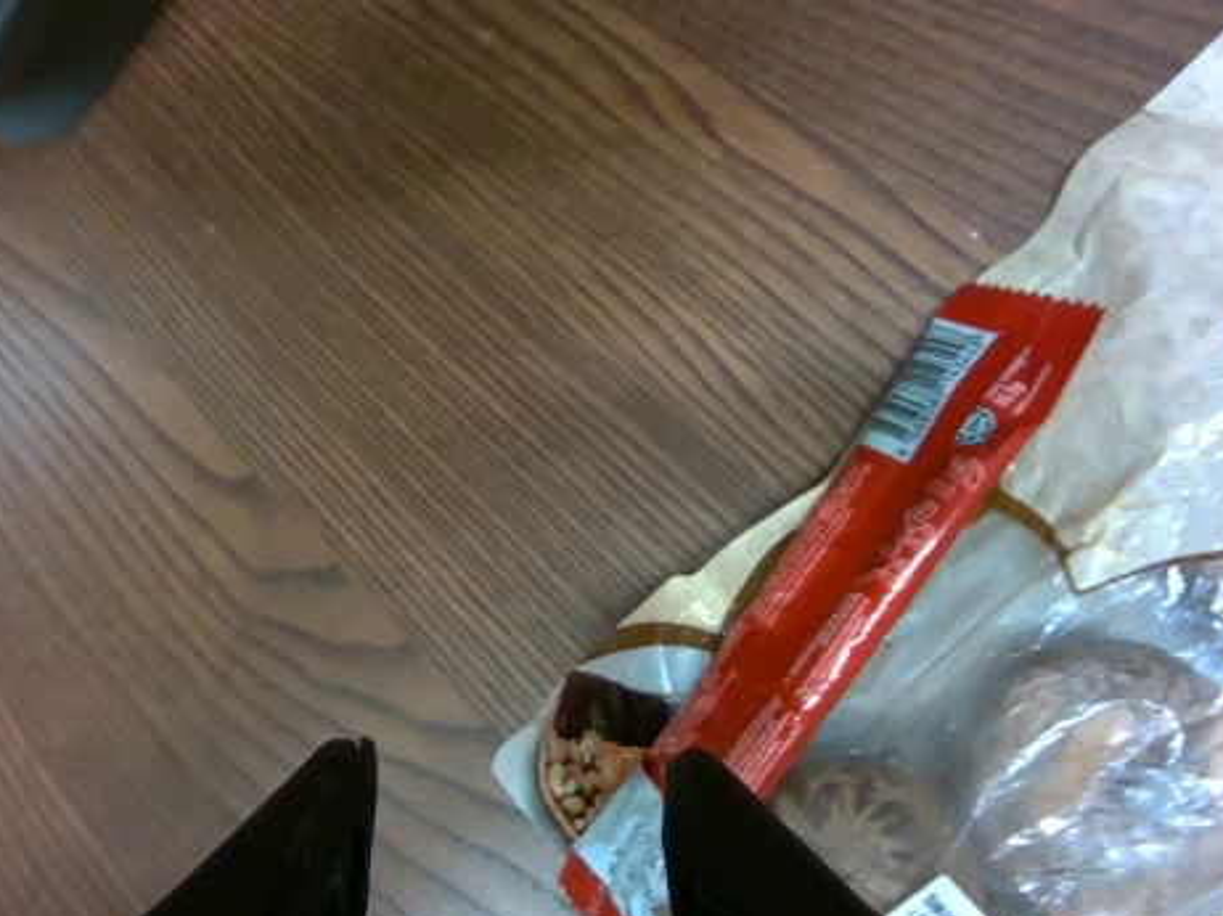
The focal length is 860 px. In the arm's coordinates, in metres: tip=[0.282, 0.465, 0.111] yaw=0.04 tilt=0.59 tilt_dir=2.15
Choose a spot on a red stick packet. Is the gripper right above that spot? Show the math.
Red stick packet: pixel (970, 398)
Going straight down, the gripper lands at: (677, 660)
Error right in the picture ≈ 0.059 m
Error up in the picture ≈ 0.055 m
Picture right, in the arm's axes = (cos(yaw), sin(yaw)) = (cos(0.04), sin(0.04)) = (0.999, 0.040)
Picture up, in the arm's axes = (-sin(yaw), cos(yaw)) = (-0.040, 0.999)
Move = error right * picture right + error up * picture up = 0.059 * (0.999, 0.040) + 0.055 * (-0.040, 0.999) = (0.057, 0.057) m
Goal = tip + move = (0.282, 0.465) + (0.057, 0.057) = (0.339, 0.522) m
Distance to move = sqrt(0.057^2 + 0.057^2) = 0.081 m
Lined up (within 0.02 m)? 0.081 >= 0.02, so no
